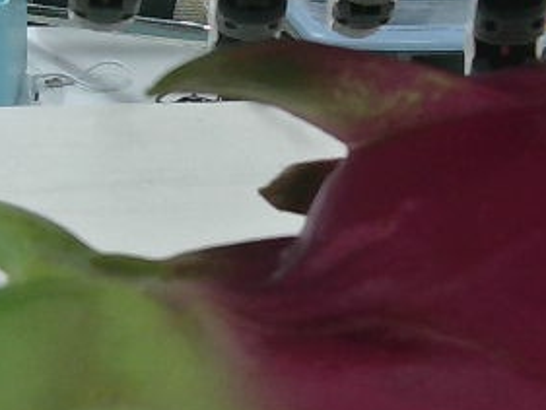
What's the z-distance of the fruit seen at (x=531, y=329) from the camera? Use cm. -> 10.3
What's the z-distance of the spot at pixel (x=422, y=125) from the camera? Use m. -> 0.112
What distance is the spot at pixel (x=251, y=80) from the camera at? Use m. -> 0.121
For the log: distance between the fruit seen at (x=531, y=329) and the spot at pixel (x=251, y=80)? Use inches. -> 1.9
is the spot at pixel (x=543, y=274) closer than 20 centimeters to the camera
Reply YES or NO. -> YES
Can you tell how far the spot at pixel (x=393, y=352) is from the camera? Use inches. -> 4.1
